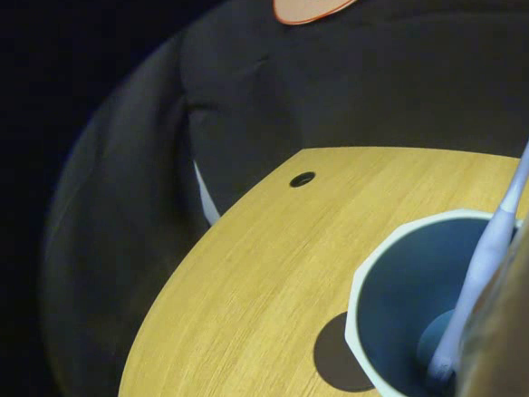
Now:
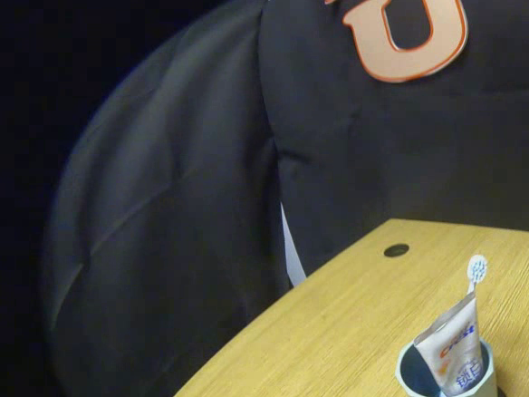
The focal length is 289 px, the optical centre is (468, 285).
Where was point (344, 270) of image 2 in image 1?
[251, 207]
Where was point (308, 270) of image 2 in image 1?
[221, 213]
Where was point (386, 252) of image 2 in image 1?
[292, 182]
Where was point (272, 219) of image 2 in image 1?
[184, 175]
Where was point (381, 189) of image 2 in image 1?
[289, 122]
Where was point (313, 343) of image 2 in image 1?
[220, 290]
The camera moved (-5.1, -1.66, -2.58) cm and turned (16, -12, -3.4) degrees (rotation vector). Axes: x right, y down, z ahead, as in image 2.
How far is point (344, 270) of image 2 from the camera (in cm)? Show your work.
Same point in image 1: (251, 207)
Lens distortion: too large to triangulate
Estimated depth ≈ 50.2 cm
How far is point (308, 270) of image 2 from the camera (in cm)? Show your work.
Same point in image 1: (221, 213)
Lens distortion: too large to triangulate
Estimated depth ≈ 73.5 cm
